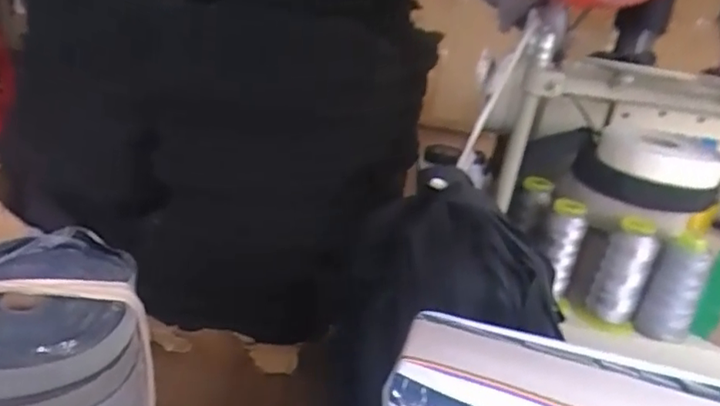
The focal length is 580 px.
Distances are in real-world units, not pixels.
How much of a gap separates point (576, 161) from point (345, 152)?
0.874 feet

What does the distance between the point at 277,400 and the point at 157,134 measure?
1.147 ft

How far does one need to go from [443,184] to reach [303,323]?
0.24 metres

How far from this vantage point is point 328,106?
58.7 centimetres

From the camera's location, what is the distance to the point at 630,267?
591 millimetres

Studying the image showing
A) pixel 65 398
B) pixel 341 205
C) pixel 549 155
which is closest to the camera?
pixel 65 398

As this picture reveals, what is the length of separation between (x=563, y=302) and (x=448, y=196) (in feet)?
0.60

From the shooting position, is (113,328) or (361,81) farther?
(361,81)

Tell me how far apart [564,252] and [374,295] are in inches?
8.02

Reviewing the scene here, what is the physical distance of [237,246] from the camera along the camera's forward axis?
64.2cm

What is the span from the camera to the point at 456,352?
39.4cm

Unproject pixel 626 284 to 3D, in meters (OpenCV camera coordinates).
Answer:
(0.273, 0.083, 0.598)

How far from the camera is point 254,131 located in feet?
2.08

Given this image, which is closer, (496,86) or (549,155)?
(496,86)

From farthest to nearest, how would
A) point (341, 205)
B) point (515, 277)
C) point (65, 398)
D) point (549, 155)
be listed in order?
point (549, 155), point (341, 205), point (515, 277), point (65, 398)

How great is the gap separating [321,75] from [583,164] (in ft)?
1.09

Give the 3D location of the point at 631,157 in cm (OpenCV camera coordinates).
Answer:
(28.0, -4.7, 60.2)

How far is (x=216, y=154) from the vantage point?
27.84 inches

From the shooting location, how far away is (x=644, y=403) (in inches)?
14.57

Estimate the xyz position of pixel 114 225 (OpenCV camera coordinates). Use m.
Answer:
(-0.289, 0.027, 0.688)

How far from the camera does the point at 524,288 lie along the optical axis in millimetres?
521

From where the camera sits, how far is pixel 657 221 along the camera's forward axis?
0.61 m
